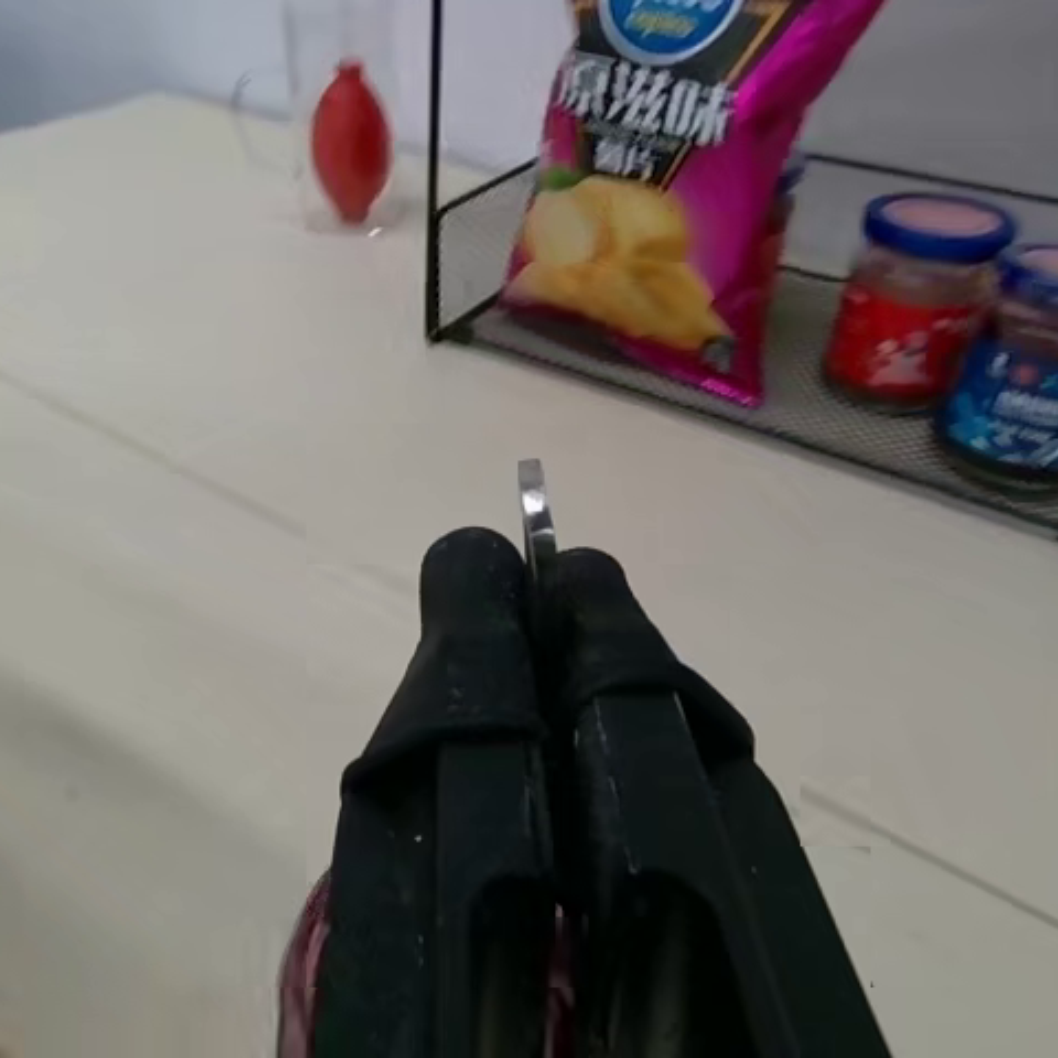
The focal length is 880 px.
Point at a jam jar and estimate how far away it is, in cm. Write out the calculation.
Location: (920, 292)
Endpoints: (888, 407), (947, 197)
Size in pixels = sqrt((947 - 888)^2 + (407 - 197)^2) = 218 px
True size ≈ 8.9 cm
Depth = focal length * true size / size in pixels = 880 * 8.9 / 218 = 35.9 cm
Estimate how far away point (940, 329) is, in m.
0.354
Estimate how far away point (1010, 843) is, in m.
0.225
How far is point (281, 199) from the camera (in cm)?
58.4
